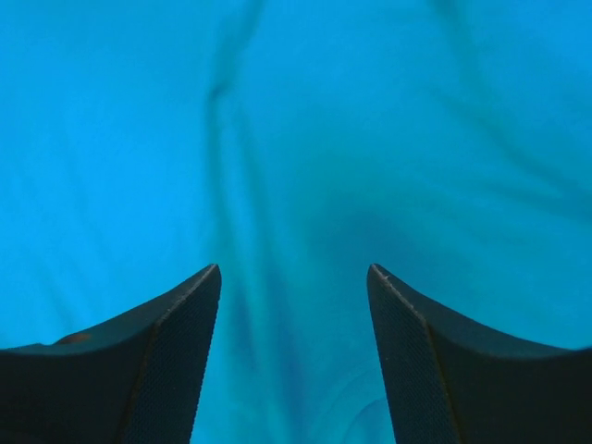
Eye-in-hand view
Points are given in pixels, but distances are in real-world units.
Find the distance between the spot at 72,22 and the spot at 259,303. around 24.4 centimetres
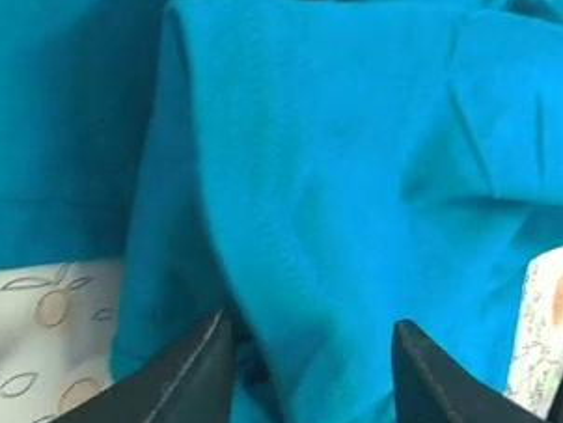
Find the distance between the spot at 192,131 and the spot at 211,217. around 1.7 centimetres
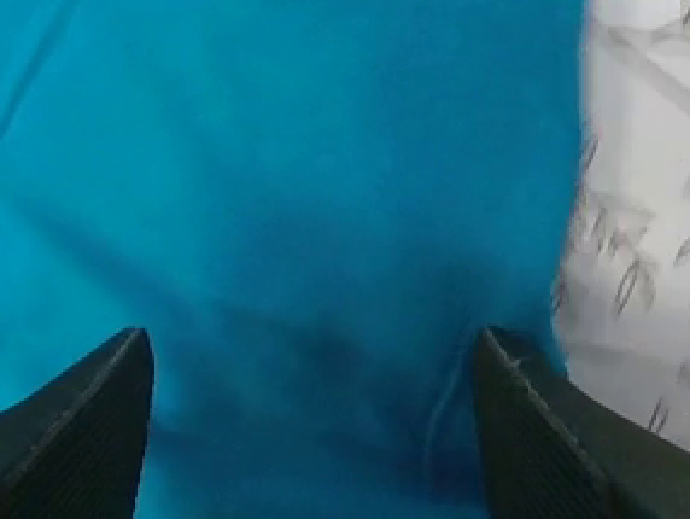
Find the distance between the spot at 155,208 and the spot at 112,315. around 2.3 centimetres
